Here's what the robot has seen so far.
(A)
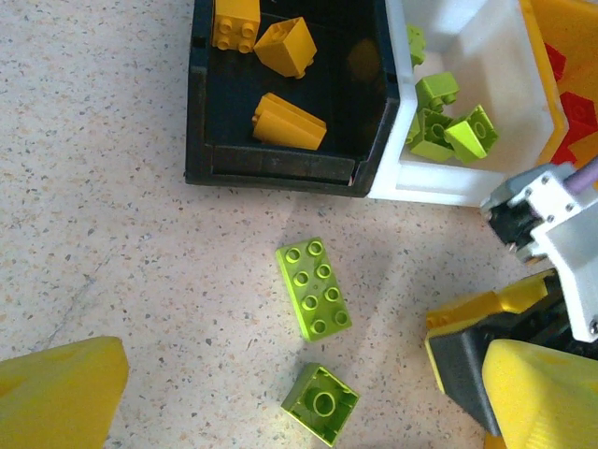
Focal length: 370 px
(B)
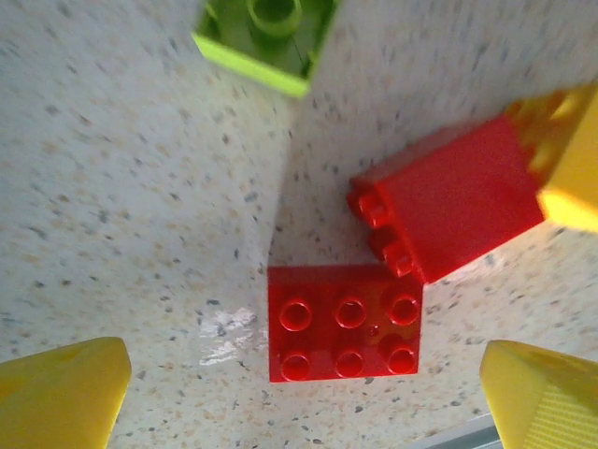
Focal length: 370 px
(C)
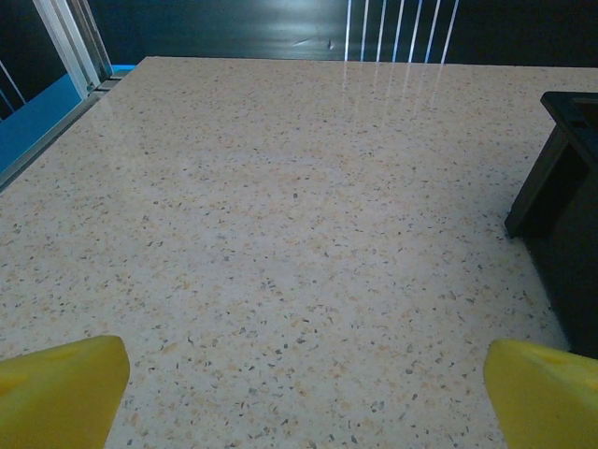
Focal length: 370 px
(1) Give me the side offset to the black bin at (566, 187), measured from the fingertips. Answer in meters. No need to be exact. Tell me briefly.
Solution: Maybe 0.13 meters to the right.
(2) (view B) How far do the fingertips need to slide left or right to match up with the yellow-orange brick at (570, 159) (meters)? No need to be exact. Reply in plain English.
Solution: 0.07 meters to the right to line up with the yellow-orange brick at (570, 159).
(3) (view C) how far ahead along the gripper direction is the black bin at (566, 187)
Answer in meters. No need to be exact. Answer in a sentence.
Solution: The black bin at (566, 187) is 0.10 meters ahead.
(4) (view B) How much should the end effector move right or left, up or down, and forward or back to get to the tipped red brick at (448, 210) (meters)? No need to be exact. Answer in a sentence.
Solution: It's 0.04 meters to the right, 0.03 meters up and 0.02 meters forward.
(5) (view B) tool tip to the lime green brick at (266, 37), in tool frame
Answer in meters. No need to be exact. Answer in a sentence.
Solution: It's 0.01 meters to the left, 0.07 meters up and 0.04 meters forward.
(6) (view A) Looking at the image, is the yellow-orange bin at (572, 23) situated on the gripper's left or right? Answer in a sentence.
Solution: I'd say right.
